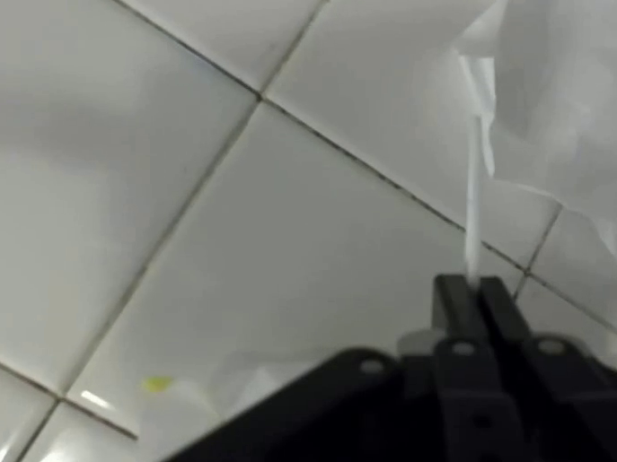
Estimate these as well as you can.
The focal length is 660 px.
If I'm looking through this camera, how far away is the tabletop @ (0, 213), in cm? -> 19.7 cm from the camera.
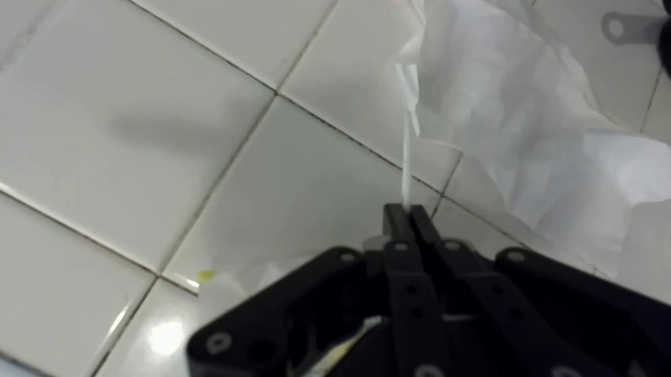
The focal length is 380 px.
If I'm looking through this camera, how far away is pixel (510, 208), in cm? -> 22.1 cm from the camera.
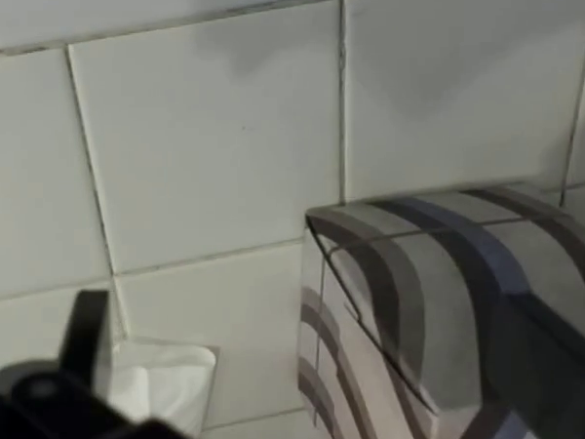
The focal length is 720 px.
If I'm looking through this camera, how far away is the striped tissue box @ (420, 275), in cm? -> 29.1 cm from the camera.
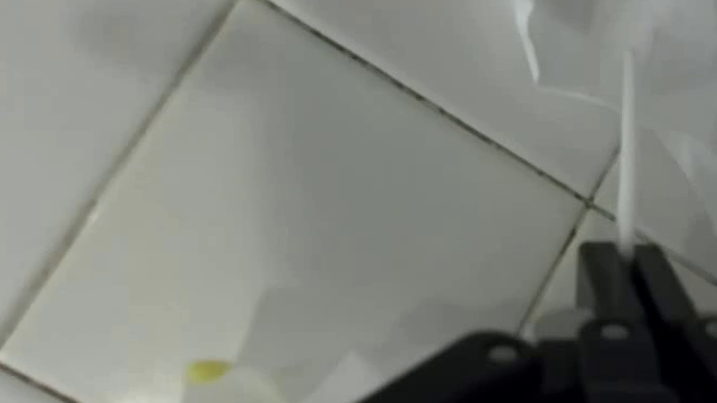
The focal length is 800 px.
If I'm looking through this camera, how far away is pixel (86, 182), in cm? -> 21.0 cm from the camera.
